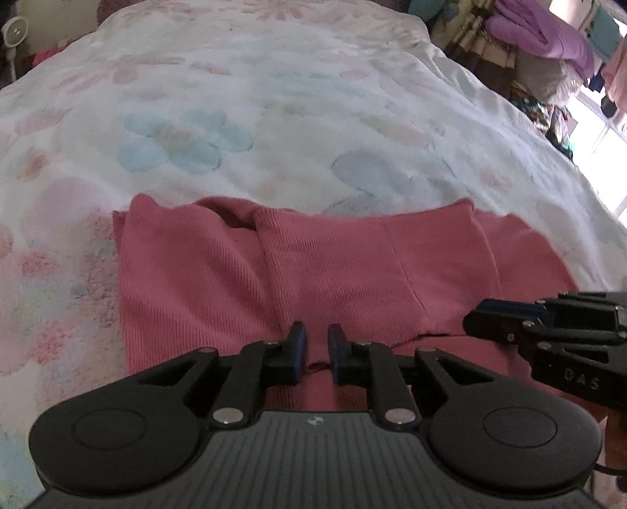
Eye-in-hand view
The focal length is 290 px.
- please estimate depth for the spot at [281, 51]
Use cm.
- Close to 55.5 centimetres.
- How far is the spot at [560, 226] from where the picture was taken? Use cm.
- The depth is 33.9 centimetres.
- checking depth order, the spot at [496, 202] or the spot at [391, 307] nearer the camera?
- The spot at [391, 307] is closest.
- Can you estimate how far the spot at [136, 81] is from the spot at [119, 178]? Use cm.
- About 30.5 centimetres, straight-line.
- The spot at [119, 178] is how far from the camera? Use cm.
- Approximately 22.2 centimetres.
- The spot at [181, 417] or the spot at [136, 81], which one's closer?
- The spot at [181, 417].
